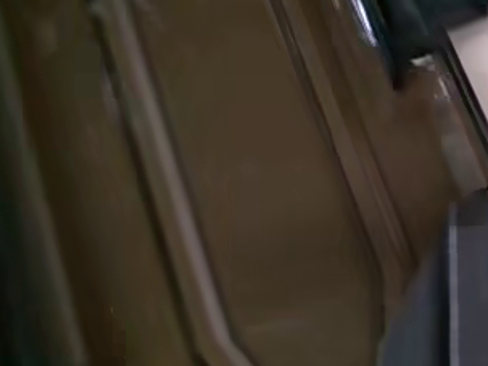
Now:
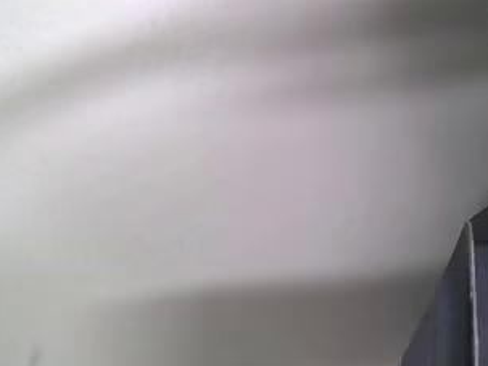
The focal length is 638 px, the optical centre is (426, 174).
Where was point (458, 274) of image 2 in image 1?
on the gripper
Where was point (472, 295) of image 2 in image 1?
on the gripper
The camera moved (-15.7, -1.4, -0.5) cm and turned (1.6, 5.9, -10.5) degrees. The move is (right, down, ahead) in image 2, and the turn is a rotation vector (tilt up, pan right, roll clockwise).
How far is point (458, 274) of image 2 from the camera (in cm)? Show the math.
In image 1: it moves with the camera, so can't triangulate
Estimated depth ≈ 7.6 cm
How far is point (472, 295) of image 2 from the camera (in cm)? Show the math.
In image 1: it moves with the camera, so can't triangulate
Estimated depth ≈ 7.0 cm
